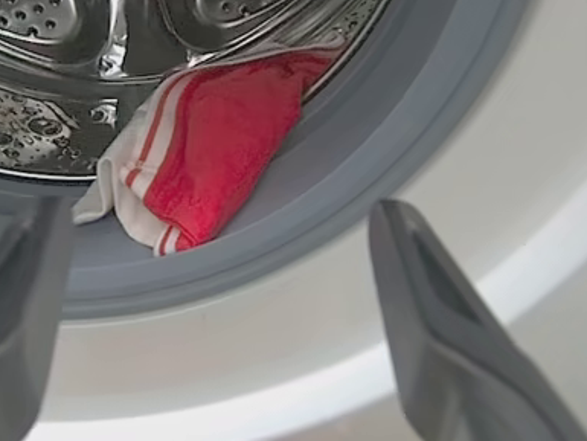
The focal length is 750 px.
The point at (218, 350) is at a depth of 31.9 centimetres.
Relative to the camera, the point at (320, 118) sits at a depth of 29.2 centimetres.
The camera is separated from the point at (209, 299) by 30.1 centimetres.
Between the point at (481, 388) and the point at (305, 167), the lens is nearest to the point at (481, 388).
